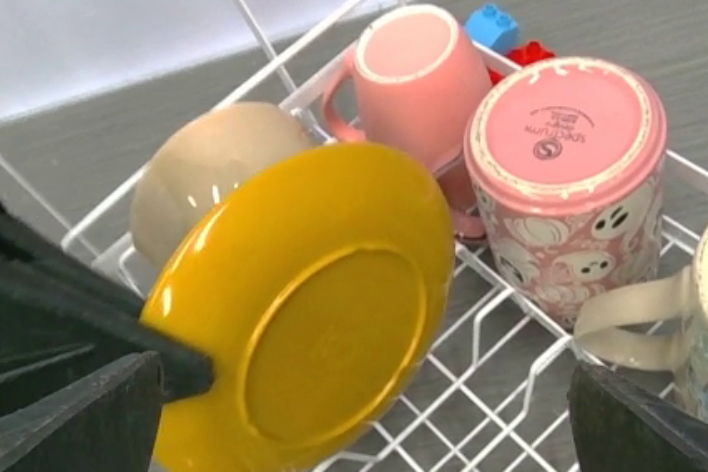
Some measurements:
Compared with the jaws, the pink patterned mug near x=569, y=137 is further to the right in the image.
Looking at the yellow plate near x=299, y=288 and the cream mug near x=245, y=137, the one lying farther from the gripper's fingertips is the cream mug.
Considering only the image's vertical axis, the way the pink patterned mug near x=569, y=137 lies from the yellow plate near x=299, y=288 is up.
